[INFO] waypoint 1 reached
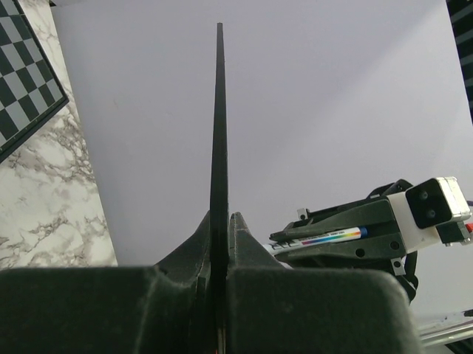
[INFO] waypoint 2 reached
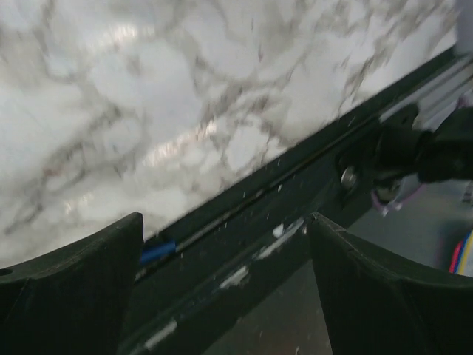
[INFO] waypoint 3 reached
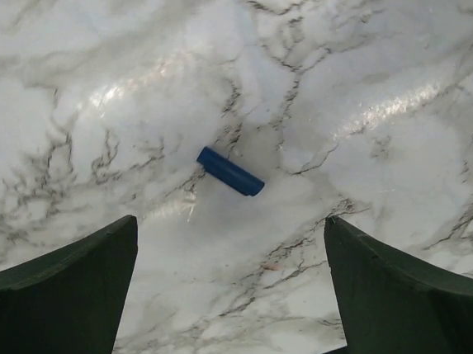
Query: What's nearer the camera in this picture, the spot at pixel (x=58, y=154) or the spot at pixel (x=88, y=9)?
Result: The spot at pixel (x=88, y=9)
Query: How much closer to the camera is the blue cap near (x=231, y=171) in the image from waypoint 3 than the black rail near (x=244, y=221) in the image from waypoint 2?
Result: 13.9 centimeters
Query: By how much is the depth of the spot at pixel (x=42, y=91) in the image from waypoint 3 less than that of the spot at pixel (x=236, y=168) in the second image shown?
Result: 12.5 centimeters
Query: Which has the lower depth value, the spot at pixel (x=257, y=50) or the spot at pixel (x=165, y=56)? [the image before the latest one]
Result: The spot at pixel (x=165, y=56)
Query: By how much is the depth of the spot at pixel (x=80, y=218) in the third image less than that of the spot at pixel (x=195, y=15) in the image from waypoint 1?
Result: 49.9 centimeters
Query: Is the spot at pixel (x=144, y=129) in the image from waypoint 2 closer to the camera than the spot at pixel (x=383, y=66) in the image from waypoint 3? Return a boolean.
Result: False
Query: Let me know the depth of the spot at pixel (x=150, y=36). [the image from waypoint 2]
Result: ~23.9 centimeters
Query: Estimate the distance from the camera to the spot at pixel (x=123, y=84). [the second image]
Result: ~23.6 centimeters
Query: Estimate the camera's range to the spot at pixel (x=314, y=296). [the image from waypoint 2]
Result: ~41.9 centimeters
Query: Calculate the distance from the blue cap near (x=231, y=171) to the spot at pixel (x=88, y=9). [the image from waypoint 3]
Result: ~11.5 centimeters
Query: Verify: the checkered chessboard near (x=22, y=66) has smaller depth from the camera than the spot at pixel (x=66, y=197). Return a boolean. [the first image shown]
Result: True
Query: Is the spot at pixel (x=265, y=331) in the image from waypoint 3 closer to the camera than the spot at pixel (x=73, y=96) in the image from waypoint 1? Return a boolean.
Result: True
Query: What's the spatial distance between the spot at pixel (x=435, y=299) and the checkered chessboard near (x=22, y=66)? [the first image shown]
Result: ~103.0 centimeters
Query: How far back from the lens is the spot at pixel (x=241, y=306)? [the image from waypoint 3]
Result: ~23.3 centimeters
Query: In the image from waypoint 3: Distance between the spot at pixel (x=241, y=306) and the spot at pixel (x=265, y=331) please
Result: ~3.0 centimeters
